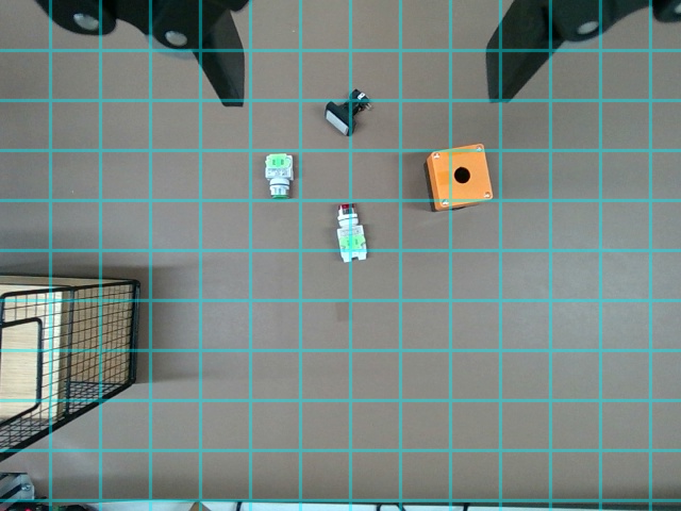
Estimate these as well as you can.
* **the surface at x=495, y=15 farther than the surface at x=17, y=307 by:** 20.1 centimetres
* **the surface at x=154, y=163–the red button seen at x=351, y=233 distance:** 32.3 centimetres
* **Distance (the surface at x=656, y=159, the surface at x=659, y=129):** 4.4 centimetres
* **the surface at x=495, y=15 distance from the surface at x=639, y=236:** 39.3 centimetres
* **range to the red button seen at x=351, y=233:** 59.2 centimetres
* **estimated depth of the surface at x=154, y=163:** 62.9 centimetres
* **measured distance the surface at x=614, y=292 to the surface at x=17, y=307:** 75.5 centimetres
